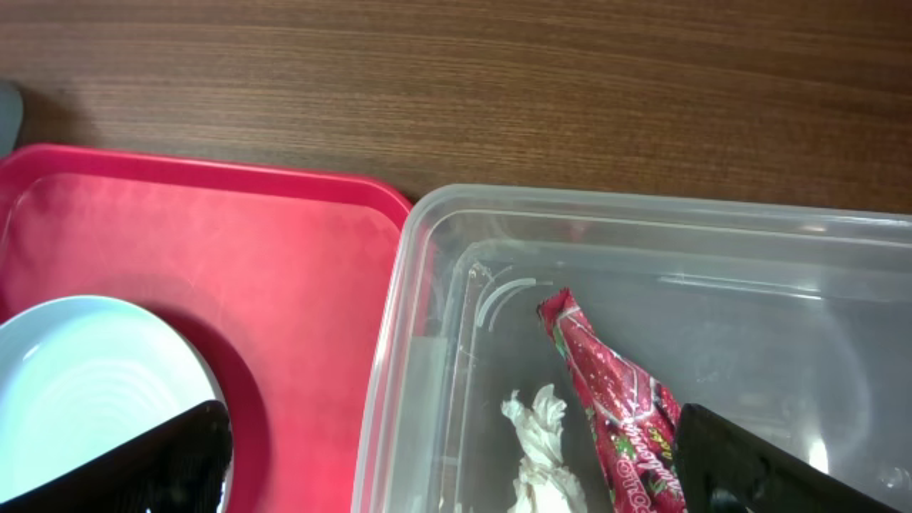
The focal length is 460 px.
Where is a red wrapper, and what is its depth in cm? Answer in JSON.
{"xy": [631, 406], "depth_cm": 21.3}
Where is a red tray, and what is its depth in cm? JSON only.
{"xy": [245, 248], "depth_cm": 27.2}
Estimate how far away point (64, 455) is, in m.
0.267
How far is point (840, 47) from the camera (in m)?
0.247
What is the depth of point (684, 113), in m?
0.253
